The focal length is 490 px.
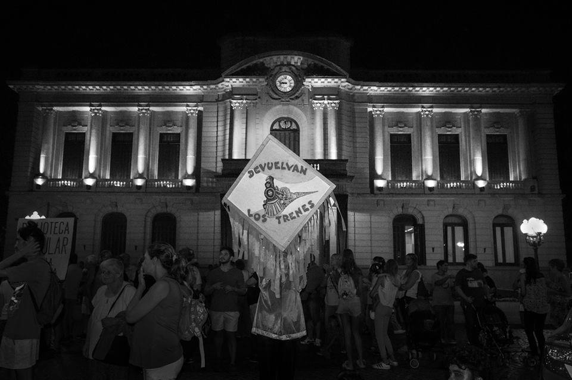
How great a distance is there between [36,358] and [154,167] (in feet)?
70.3

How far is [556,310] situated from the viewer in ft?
35.1

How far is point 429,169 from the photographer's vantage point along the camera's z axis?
84.5 feet

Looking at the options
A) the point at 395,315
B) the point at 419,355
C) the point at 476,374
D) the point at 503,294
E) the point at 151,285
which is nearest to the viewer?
the point at 476,374

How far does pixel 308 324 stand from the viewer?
1166cm

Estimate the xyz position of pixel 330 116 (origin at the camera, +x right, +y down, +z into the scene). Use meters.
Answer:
(2.31, -3.79, 24.91)

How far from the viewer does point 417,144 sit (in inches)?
1031

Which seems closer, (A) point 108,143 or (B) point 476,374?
(B) point 476,374

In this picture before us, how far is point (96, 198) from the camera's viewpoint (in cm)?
2559

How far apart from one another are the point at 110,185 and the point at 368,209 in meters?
13.7

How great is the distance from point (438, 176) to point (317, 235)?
21111mm

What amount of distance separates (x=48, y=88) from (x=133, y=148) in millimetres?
5747

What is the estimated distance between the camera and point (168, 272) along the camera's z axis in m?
4.62

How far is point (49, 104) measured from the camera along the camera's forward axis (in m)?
26.4

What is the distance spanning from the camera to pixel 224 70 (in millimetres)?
26656

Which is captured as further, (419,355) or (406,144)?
(406,144)

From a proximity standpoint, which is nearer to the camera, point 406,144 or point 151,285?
point 151,285

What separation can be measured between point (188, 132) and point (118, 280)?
21.4m

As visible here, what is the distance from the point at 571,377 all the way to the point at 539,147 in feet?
80.0

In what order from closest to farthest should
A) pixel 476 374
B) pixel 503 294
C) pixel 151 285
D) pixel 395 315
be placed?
pixel 476 374 < pixel 151 285 < pixel 395 315 < pixel 503 294

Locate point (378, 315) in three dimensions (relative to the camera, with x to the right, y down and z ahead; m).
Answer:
(1.68, 2.28, 8.82)

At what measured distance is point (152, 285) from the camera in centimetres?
462

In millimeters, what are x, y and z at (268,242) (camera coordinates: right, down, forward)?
(-218, 651, 6023)
